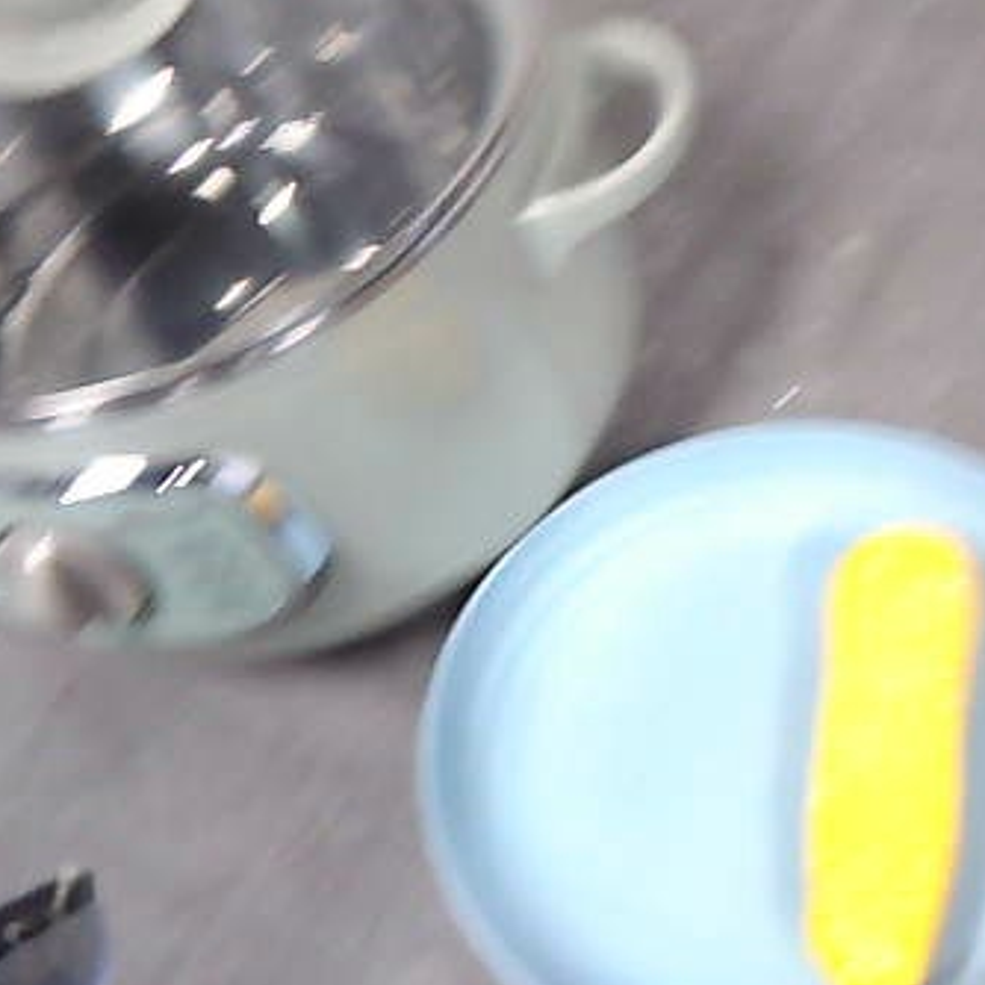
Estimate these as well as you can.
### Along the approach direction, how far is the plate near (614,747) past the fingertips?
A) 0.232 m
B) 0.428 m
A

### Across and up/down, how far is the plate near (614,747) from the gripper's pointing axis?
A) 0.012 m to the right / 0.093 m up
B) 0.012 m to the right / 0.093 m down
B

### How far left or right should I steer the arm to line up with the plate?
0.012 m to the right

